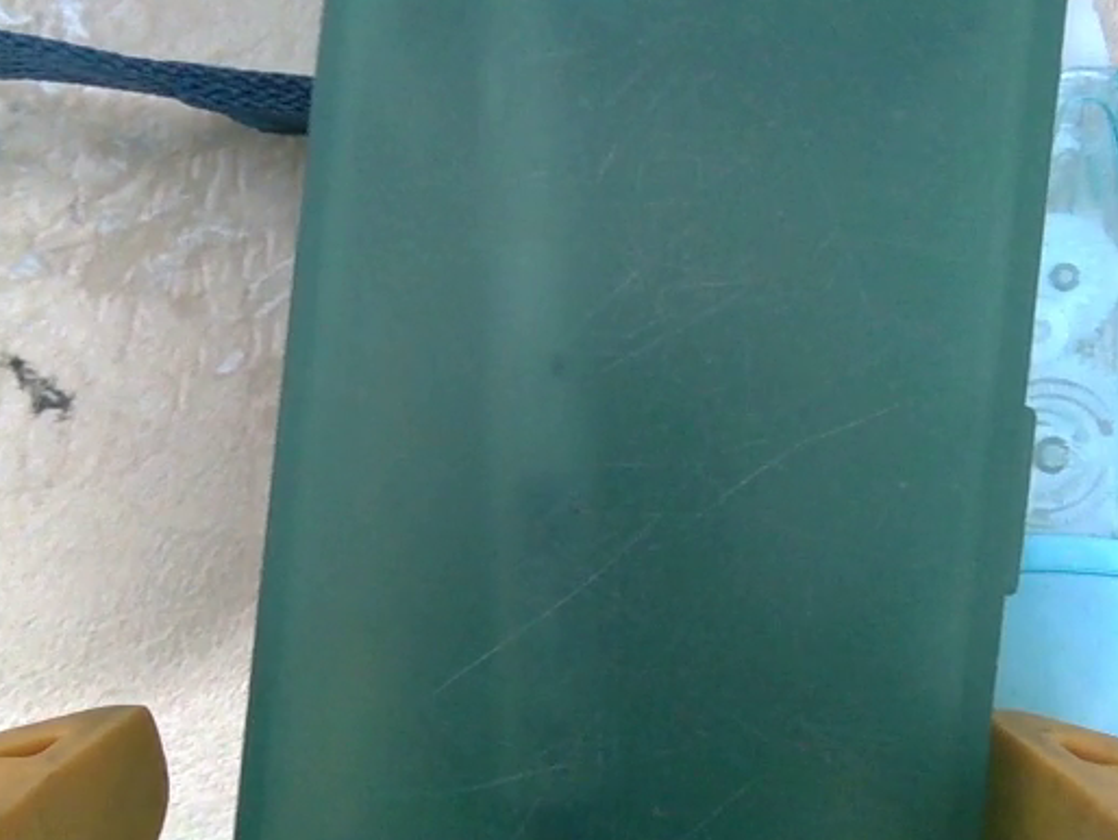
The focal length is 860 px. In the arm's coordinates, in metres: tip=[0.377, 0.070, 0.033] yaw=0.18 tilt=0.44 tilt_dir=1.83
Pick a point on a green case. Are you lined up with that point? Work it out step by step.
Green case: pixel (662, 447)
Where the gripper would land: (555, 750)
Offset right in the image ≈ 0.011 m
Offset up in the image ≈ 0.034 m
Image right, in the arm's axes = (cos(yaw), sin(yaw)) = (cos(0.18), sin(0.18)) = (0.984, 0.179)
Image up, in the arm's axes = (-sin(yaw), cos(yaw)) = (-0.179, 0.984)
Move = offset right · image right + offset up · image up = 0.011 · (0.984, 0.179) + 0.034 · (-0.179, 0.984) = (0.005, 0.035) m
New position = tip + move = (0.377, 0.070) + (0.005, 0.035) = (0.382, 0.105) m
Length of the move = √(0.005² + 0.035²) = 0.035 m
Lined up (within 0.02 m)? 0.035 ≥ 0.02, so no
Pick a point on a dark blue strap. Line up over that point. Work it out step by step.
Dark blue strap: pixel (75, 77)
Where the gripper would land: (555, 750)
Offset right in the image ≈ -0.062 m
Offset up in the image ≈ 0.079 m
Image right, in the arm's axes = (cos(yaw), sin(yaw)) = (cos(0.18), sin(0.18)) = (0.984, 0.179)
Image up, in the arm's axes = (-sin(yaw), cos(yaw)) = (-0.179, 0.984)
Move = offset right · image right + offset up · image up = -0.062 · (0.984, 0.179) + 0.079 · (-0.179, 0.984) = (-0.075, 0.067) m
New position = tip + move = (0.377, 0.070) + (-0.075, 0.067) = (0.302, 0.137) m
Length of the move = √((-0.075)² + 0.067²) = 0.101 m
Already lined up (within 0.02 m)? 0.101 ≥ 0.02, so no
